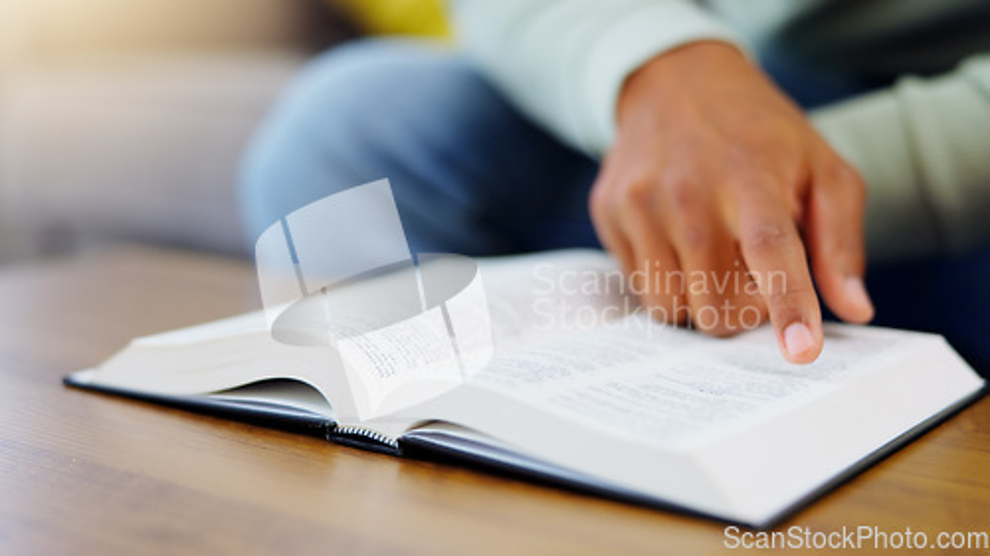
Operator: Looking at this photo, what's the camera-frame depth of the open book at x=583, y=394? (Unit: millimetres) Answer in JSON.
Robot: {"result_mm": 466}
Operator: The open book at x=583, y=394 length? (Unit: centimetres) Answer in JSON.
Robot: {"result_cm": 29.0}
